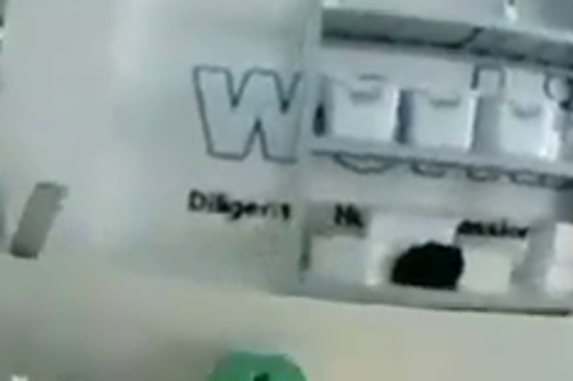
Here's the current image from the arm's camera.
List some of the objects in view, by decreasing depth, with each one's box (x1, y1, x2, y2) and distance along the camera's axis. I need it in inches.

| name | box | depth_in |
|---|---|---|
| white storage bin | [310, 234, 389, 285] | 83.8 |
| black bag | [391, 243, 465, 290] | 81.6 |
| white storage bin | [460, 238, 524, 295] | 81.4 |
| white storage bin | [403, 88, 475, 152] | 76.7 |
| white storage bin | [325, 76, 401, 143] | 76.6 |
| white storage bin | [475, 96, 563, 160] | 74.6 |

